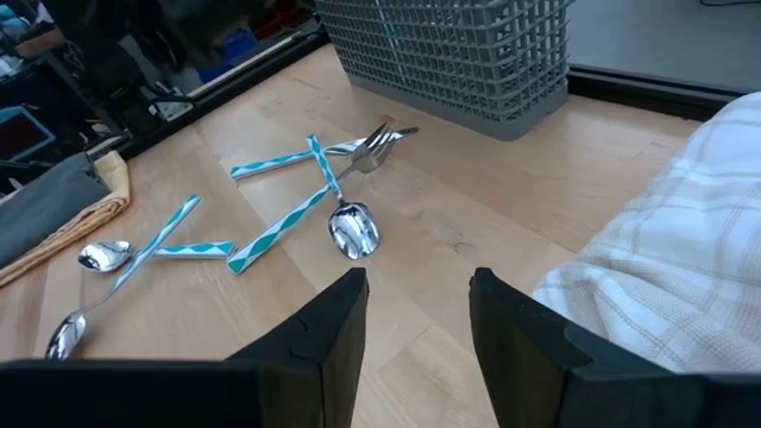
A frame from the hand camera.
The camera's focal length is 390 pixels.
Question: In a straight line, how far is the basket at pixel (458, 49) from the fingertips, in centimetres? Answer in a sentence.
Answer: The gap between the jaw tips and the basket at pixel (458, 49) is about 26.9 cm.

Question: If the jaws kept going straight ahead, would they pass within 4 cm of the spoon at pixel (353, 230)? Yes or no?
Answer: No

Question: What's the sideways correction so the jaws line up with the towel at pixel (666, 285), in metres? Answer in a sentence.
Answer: The sideways correction needed to align the end effector with the towel at pixel (666, 285) is 0.118 m right.

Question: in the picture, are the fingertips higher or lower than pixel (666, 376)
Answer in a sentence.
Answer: The fingertips are higher in the picture.

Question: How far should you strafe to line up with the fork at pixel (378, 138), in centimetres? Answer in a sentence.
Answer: In the left-right direction, the fork at pixel (378, 138) is displaced from the claw by 1.5 cm left.

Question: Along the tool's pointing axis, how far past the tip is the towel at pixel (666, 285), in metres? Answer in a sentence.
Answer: Depth-wise, along the approach, the towel at pixel (666, 285) lies in front of the fingers by 0.055 m.

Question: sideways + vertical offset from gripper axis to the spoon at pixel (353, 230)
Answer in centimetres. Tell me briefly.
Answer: The gripper should go 3.4 cm left and 6.3 cm down.

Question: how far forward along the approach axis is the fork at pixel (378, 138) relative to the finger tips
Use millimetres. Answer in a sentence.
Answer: In the pointing direction, the distance still to close between the jaws and the fork at pixel (378, 138) is 311 mm.

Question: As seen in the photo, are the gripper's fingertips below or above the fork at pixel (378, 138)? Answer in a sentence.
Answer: The gripper's fingertips appear below the fork at pixel (378, 138) in the photo.

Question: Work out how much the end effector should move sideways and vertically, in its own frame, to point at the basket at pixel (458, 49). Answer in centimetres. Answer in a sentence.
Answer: It's 5.2 cm right and 7.4 cm up in the gripper's frame.

